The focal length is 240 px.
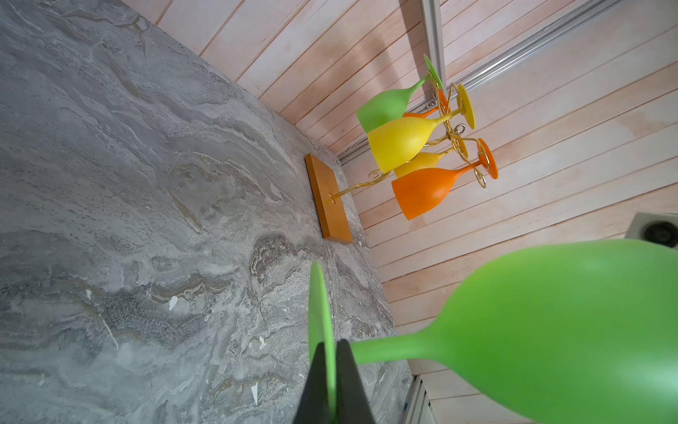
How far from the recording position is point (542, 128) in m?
0.66

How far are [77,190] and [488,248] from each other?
2.785ft

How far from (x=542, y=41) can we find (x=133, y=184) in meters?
0.98

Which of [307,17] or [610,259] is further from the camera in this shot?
[307,17]

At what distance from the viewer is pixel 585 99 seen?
2.048ft

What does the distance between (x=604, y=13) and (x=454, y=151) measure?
17.89 inches

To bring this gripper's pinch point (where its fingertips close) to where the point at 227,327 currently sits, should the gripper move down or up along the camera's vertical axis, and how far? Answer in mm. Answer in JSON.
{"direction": "down", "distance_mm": 64}

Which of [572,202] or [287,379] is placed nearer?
[287,379]

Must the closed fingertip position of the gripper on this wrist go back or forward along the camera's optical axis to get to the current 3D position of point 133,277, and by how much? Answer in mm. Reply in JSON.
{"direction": "forward", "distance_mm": 118}

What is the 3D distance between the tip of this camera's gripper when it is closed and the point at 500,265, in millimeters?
82

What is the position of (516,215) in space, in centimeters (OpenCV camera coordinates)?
(52.6, -0.9, 67.6)

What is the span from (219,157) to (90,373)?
0.872 feet

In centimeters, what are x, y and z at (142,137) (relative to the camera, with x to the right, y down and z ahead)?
(-21.3, -8.5, 26.6)

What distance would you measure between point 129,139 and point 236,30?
0.920 ft

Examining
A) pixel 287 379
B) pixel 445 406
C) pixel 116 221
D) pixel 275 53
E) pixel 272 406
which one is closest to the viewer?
pixel 116 221

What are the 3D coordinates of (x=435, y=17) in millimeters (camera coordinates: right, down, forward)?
(204, -373, 470)

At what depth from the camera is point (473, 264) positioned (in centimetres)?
71.4

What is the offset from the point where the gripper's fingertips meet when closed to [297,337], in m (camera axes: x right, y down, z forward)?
(-0.052, 0.115, 0.262)

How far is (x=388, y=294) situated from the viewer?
2.685 ft

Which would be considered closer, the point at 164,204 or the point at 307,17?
the point at 164,204

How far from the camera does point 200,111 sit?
0.36m

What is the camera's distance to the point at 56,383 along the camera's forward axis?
0.15 meters

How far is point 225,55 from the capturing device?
1.447ft

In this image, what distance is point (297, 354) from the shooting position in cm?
34.3

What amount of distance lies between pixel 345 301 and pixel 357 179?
49.3 cm

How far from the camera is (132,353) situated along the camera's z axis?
19.2 cm

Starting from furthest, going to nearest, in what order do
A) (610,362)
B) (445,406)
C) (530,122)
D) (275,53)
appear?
1. (445,406)
2. (530,122)
3. (275,53)
4. (610,362)
